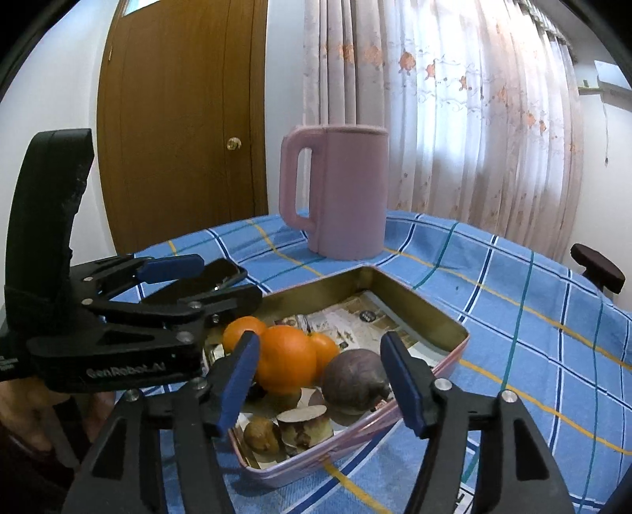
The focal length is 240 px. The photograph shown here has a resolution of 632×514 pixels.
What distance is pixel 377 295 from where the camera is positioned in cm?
28.2

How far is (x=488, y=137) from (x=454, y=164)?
0.332 metres

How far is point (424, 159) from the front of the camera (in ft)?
3.158

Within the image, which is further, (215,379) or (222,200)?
(222,200)

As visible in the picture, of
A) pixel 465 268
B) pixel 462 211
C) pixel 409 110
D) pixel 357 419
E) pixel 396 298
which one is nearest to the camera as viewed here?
pixel 357 419

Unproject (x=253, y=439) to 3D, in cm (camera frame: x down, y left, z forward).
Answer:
(10.7, 4.1, 12.5)

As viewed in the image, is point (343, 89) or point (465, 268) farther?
point (343, 89)

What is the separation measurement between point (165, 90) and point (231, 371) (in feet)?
3.639

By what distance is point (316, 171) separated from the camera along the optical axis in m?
0.353

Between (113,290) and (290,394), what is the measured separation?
0.480ft

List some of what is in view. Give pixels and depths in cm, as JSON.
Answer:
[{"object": "pink-rimmed metal tin", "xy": [458, 332], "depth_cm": 18.7}, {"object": "largest", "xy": [286, 358], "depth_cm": 15.3}, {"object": "tall pink jug", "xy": [341, 190], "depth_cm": 34.8}, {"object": "purple-brown fruit", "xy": [352, 380], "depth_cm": 14.5}]

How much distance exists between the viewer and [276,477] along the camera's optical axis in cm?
9.5

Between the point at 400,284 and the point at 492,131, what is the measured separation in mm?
1325

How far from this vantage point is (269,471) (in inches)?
3.57

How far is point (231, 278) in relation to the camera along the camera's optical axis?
32.2 centimetres

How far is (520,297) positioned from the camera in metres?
0.265

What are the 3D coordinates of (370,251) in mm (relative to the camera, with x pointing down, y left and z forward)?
(-35, -87, 396)

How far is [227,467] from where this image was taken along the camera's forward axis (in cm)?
11.7
